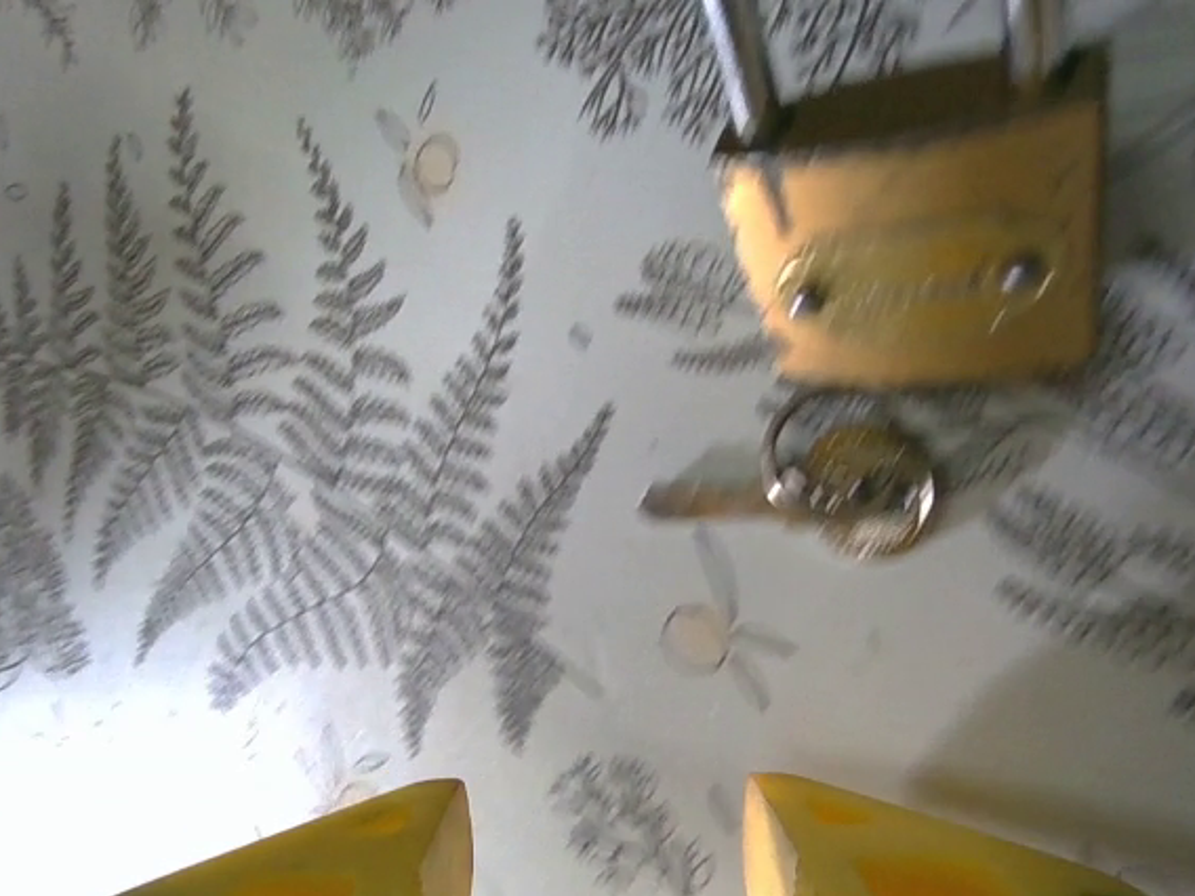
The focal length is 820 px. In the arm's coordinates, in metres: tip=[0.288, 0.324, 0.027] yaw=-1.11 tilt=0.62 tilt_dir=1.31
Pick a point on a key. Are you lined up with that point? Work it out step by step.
Key: pixel (813, 482)
Spot straight below the gripper: (658, 775)
Error right in the image ≈ 0.021 m
Error up in the image ≈ 0.038 m
Image right, in the arm's axes = (cos(yaw), sin(yaw)) = (cos(-1.11), sin(-1.11)) = (0.445, -0.896)
Image up, in the arm's axes = (-sin(yaw), cos(yaw)) = (0.896, 0.445)
Move = error right × image right + error up × image up = 0.021 × (0.445, -0.896) + 0.038 × (0.896, 0.445) = (0.043, -0.002) m
Goal = tip + move = (0.288, 0.324) + (0.043, -0.002) = (0.331, 0.322) m
Distance to move = √(0.043² + (-0.002)²) = 0.043 m
Lined up (within 0.02 m)? 0.043 ≥ 0.02, so no
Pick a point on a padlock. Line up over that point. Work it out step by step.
Padlock: pixel (907, 234)
Spot straight below the gripper: (658, 775)
Error right in the image ≈ 0.034 m
Error up in the image ≈ 0.059 m
Image right, in the arm's axes = (cos(yaw), sin(yaw)) = (cos(-1.11), sin(-1.11)) = (0.445, -0.896)
Image up, in the arm's axes = (-sin(yaw), cos(yaw)) = (0.896, 0.445)
Move = error right × image right + error up × image up = 0.034 × (0.445, -0.896) + 0.059 × (0.896, 0.445) = (0.068, -0.004) m
Goal = tip + move = (0.288, 0.324) + (0.068, -0.004) = (0.356, 0.320) m
Distance to move = √(0.068² + (-0.004)²) = 0.068 m
Already lined up (within 0.02 m)? 0.068 ≥ 0.02, so no
